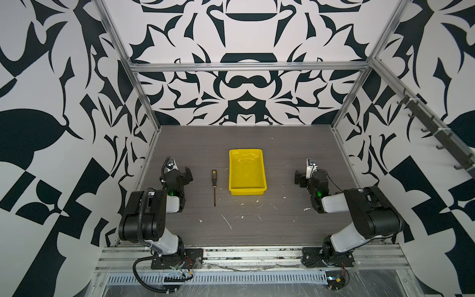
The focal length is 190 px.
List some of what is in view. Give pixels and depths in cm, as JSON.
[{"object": "aluminium base rail", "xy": [259, 254], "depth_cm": 76.5}]
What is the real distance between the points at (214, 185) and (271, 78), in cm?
65.0
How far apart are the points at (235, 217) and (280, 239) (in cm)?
21.6
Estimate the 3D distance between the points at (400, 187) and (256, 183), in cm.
60.5
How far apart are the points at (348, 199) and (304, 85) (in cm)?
72.7
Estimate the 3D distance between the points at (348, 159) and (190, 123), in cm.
102.5
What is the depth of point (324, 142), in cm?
117.8
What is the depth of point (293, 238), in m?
0.806
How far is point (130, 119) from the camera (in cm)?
100.2
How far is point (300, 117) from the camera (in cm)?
124.0
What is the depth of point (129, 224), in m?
0.455
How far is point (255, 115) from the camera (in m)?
1.223
